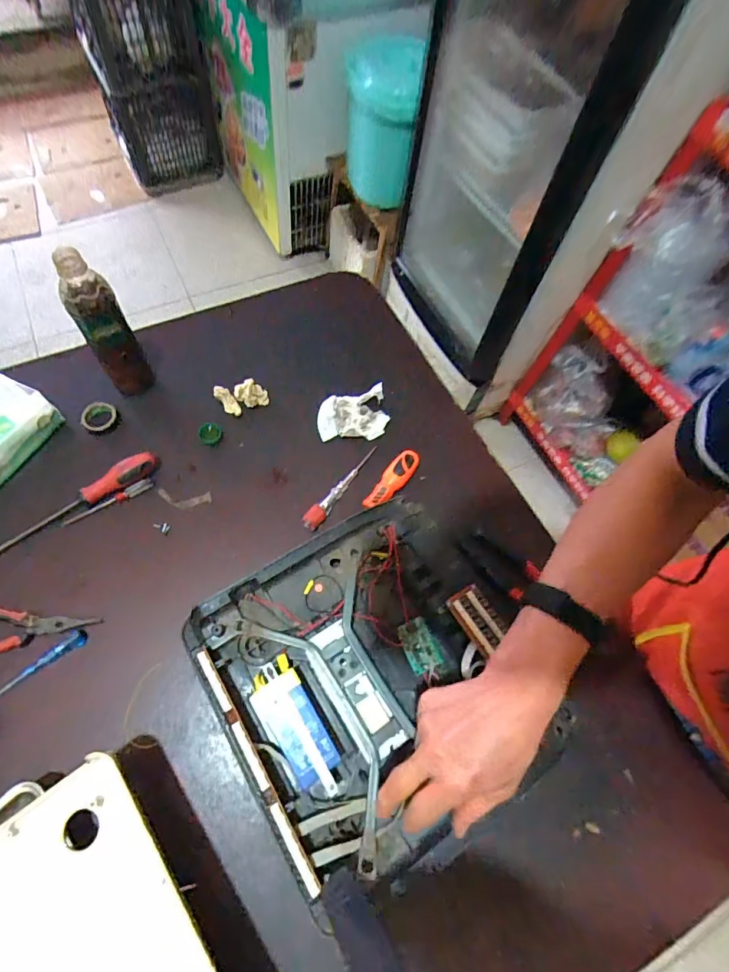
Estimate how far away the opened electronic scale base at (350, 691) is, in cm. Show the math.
Edge pixels: (218, 722), (520, 573)
Actual span across the line of sight ≈ 36.8 cm
Apparent span = √((520 − 218)² + (722 − 573)²) = 337 px
Focal length ≈ 450 px
Depth = focal length × actual span / apparent span = 450 × 36.8 / 337 = 49.1 cm
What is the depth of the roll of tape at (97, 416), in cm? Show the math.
Edge pixels: (80, 418), (119, 418)
Actual span across the line of sight ≈ 5.6 cm
Apparent span = 119 − 80 = 39 px
Depth = focal length × actual span / apparent span = 450 × 5.6 / 39 = 64.6 cm
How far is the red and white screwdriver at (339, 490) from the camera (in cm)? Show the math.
Edge pixels: (376, 446), (305, 527)
Actual span across the line of sight ≈ 14.8 cm
Apparent span = √((376 − 305)² + (527 − 446)²) = 108 px
Depth = focal length × actual span / apparent span = 450 × 14.8 / 108 = 61.7 cm
